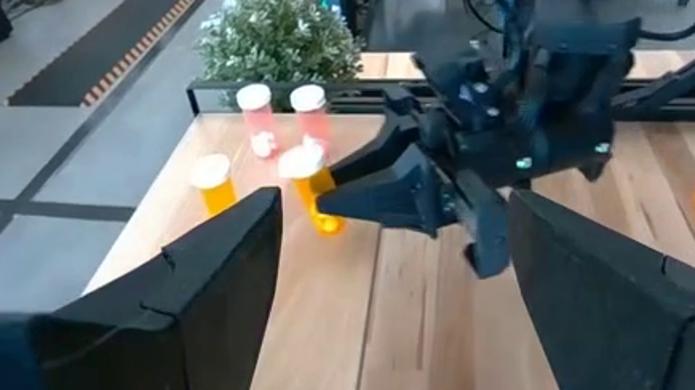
Operator: The white cap at [310, 95] right of the gripper? (Y/N)
Robot: N
Operator: What's the left-right separation from the fingertips to the pink medicine bottle at [253, 95]? No need to be exact. Say it as you would aloud.
Robot: ten centimetres left
Operator: Would the gripper still be short of the pink medicine bottle at [253, 95] after advancing 17 centimetres in the direction it points? (Y/N)
Robot: Y
Operator: how far forward along the gripper's pointing direction is the white cap at [310, 95] relative to the finger tips
No need to be exact. Say it as you would aloud.
Robot: thirty centimetres
